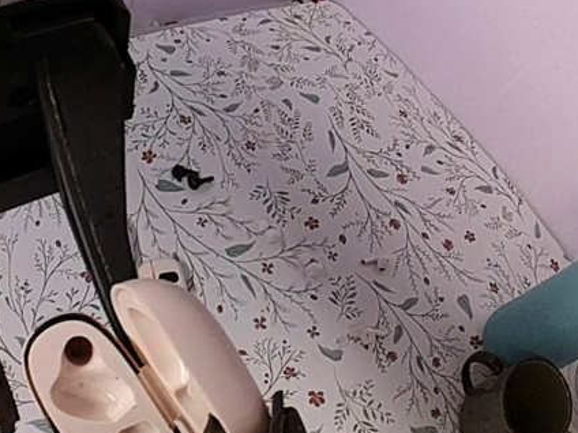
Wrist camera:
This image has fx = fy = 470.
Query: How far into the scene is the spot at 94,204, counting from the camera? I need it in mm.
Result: approximately 102 mm
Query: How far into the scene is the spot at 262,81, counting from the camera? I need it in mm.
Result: approximately 643 mm
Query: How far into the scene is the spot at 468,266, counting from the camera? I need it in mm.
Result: approximately 547 mm
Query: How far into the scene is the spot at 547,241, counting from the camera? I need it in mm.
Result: approximately 600 mm
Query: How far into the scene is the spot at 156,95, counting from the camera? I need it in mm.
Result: approximately 586 mm
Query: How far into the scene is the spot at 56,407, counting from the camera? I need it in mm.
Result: approximately 81 mm
